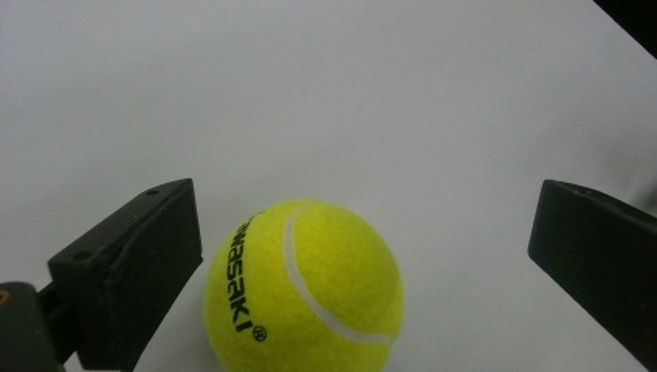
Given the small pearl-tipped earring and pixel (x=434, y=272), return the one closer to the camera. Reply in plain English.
I can't answer that: there isn't a small pearl-tipped earring in the photo.
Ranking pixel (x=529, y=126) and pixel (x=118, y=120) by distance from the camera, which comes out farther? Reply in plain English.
Pixel (x=529, y=126).
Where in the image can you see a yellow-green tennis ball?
(x=306, y=289)
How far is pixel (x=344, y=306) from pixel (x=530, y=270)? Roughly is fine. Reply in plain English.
Around 0.16 metres, point to point.
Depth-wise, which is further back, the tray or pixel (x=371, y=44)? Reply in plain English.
I can't tell, because I don't see any tray.
